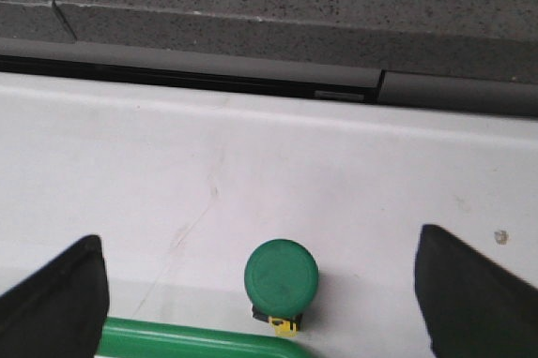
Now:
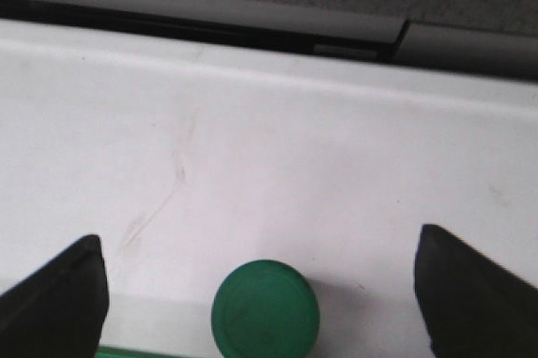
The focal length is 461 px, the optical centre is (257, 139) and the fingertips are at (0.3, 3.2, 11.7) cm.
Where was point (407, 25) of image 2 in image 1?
[383, 74]
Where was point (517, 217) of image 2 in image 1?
[477, 220]
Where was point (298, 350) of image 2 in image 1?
[305, 297]
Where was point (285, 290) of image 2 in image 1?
[295, 258]
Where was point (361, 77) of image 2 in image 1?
[351, 115]
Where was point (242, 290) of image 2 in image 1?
[264, 258]
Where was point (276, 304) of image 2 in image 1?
[288, 267]
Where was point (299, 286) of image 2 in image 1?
[304, 255]
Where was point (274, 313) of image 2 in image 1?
[287, 273]
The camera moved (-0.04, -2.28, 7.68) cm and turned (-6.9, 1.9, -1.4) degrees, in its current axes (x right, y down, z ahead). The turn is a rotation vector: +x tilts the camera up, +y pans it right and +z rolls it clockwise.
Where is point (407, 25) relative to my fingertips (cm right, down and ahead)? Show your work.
Match in image 1: (383, 74)
Lens distortion: small
Without the rotation = (383, 74) rotated by (6.9, -1.9, 1.4) degrees = (372, 20)
Parallax in x = 372 − 407 = -35 px
Pixels from centre = 372 − 257 = 115 px
Depth = (focal length × move right − pixels from centre × move ahead) ÷ parallax = (461 × (-0.04) − 115 × 7.68) ÷ (-35) = (-18.44 − 883.2) ÷ (-35) = -901.64 ÷ (-35) = 25.8 cm
Right of the camera = (x − centre x) × depth ÷ focal length = (407 − 257) × 25.8 ÷ 461 = 8.4 cm
Down from the camera = (y − centre y) × depth ÷ focal length = (25 − 139) × 25.8 ÷ 461 = -6.4 cm
Offset = (right, down, depth) − fingertips = (8.4, -6.4, 25.8) − (0.3, 3.2, 11.7) = (8.1, -9.6, 14.1) cm
Is that point where the fingertips would close? no
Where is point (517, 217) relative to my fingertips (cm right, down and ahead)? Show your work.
Match in image 1: (477, 220)
Lens distortion: small
Without the rotation = (477, 220) rotated by (6.9, -1.9, 1.4) degrees = (454, 168)
Parallax in x = 454 − 517 = -63 px
Pixels from centre = 454 − 257 = 197 px
Depth = (focal length × move right − pixels from centre × move ahead) ÷ parallax = (461 × (-0.04) − 197 × 7.68) ÷ (-63) = (-18.44 − 1512.96) ÷ (-63) = -1531.4 ÷ (-63) = 24.3 cm
Right of the camera = (x − centre x) × depth ÷ focal length = (517 − 257) × 24.3 ÷ 461 = 13.7 cm
Down from the camera = (y − centre y) × depth ÷ focal length = (217 − 139) × 24.3 ÷ 461 = 4.1 cm
Offset = (right, down, depth) − fingertips = (13.7, 4.1, 24.3) − (0.3, 3.2, 11.7) = (13.4, 0.9, 12.6) cm
Is that point where the fingertips would close? no
